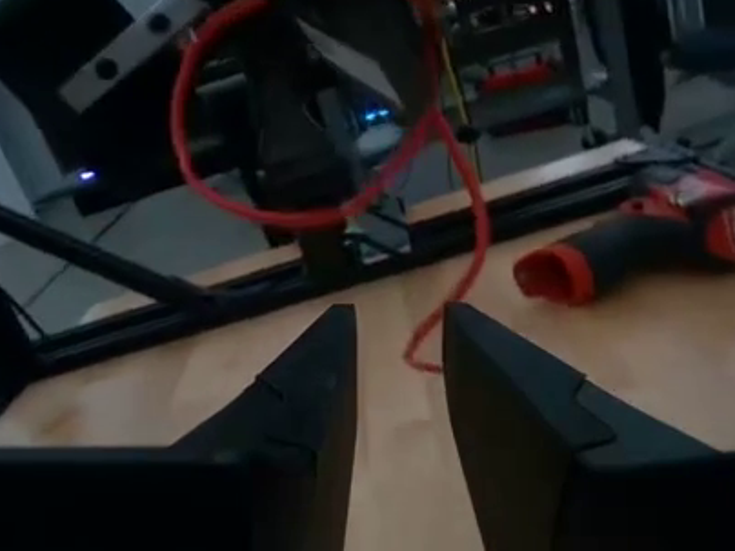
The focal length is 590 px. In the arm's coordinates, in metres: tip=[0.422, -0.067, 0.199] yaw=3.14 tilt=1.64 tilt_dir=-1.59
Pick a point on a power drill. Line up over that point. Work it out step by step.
Power drill: pixel (644, 242)
Going straight down, the gripper lands: below the image
Error right in the image ≈ 0.180 m
Error up in the image ≈ 0.313 m
Image right, in the arm's axes = (cos(yaw), sin(yaw)) = (cos(3.14), sin(3.14)) = (-1.000, 0.002)
Image up, in the arm's axes = (-sin(yaw), cos(yaw)) = (-0.002, -1.000)
Move = error right × image right + error up × image up = 0.180 × (-1.000, 0.002) + 0.313 × (-0.002, -1.000) = (-0.181, -0.313) m
New position = tip + move = (0.422, -0.067) + (-0.181, -0.313) = (0.241, -0.380) m
Length of the move = √((-0.181)² + (-0.313)²) = 0.362 m
Lined up before moving (within 0.02 m)? 0.362 ≥ 0.02, so no
